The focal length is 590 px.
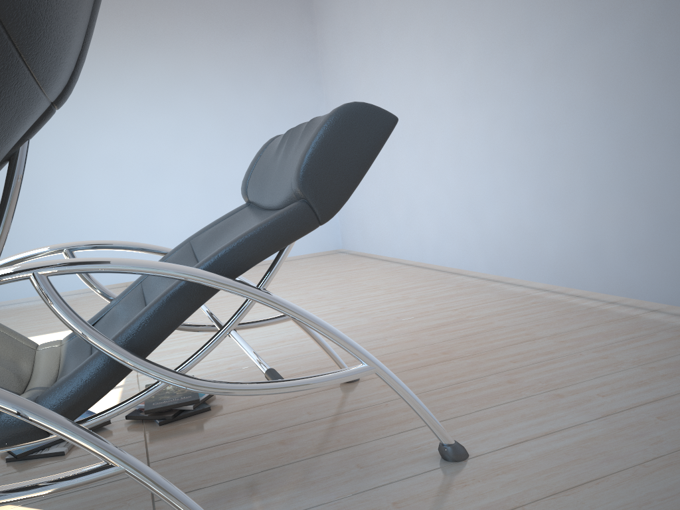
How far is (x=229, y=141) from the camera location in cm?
610

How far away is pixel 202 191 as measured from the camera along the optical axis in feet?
19.8

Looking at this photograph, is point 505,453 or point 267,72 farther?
point 267,72

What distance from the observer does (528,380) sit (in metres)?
2.08

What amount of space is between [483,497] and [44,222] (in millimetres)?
5283

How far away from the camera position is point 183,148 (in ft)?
19.5

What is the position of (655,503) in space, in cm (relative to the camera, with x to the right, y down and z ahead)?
(68, 54, 127)

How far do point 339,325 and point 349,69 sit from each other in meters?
3.29

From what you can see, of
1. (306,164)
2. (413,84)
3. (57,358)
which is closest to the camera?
(306,164)

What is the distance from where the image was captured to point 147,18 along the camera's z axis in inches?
226

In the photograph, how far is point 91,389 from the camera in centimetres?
127

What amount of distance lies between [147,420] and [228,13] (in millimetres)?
4973

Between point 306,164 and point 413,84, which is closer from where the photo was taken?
point 306,164

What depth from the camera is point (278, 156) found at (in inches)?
70.7

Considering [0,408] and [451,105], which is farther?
[451,105]

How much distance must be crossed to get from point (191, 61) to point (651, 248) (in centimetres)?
473

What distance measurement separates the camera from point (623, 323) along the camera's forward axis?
8.64ft

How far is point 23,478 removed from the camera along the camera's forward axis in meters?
1.75

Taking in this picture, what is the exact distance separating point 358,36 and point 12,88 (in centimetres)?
516

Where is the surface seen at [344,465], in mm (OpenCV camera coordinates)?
(14, 572, 1603)

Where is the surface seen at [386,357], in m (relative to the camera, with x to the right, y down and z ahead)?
(0.20, 0.44, 2.53)

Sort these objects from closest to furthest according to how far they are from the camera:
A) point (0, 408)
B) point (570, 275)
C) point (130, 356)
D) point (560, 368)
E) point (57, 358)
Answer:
point (0, 408) < point (130, 356) < point (57, 358) < point (560, 368) < point (570, 275)

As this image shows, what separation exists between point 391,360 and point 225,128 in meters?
4.23
